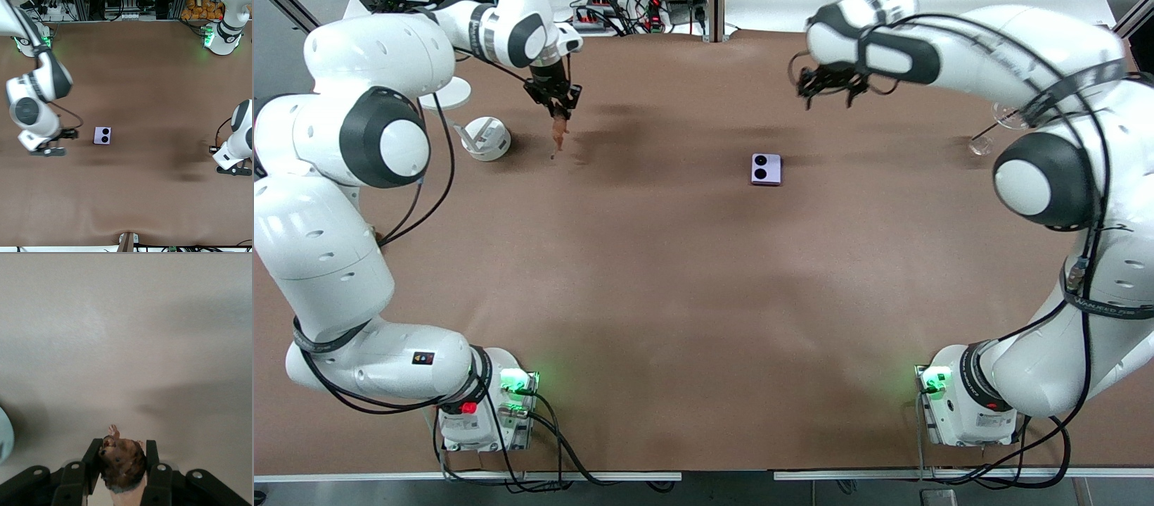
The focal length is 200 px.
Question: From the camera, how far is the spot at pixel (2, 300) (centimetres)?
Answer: 22.6

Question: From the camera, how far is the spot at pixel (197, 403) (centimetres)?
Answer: 22.4

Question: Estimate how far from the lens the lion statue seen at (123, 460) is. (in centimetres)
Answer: 13.2

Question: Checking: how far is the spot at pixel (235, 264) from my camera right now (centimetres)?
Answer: 18.5

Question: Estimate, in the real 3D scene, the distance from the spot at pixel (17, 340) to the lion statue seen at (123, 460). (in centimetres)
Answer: 18.5

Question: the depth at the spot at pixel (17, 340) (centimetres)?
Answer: 23.5

